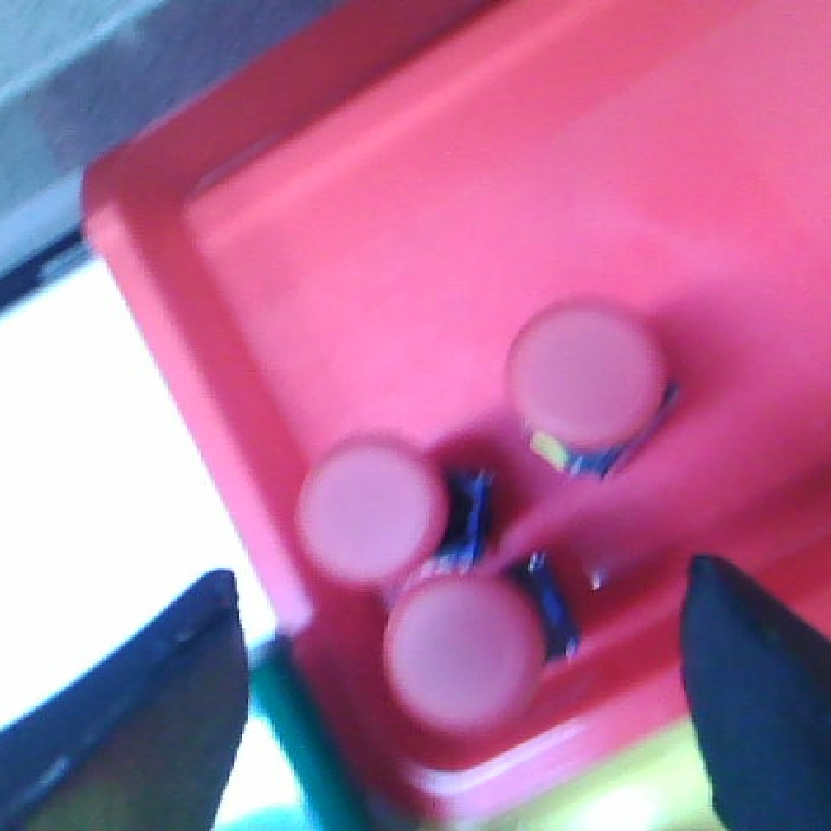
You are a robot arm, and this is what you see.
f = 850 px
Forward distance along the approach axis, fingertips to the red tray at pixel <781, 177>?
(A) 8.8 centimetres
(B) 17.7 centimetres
B

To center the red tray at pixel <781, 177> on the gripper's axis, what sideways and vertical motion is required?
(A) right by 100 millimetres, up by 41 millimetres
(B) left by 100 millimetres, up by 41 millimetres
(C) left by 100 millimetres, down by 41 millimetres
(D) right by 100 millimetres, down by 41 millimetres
A

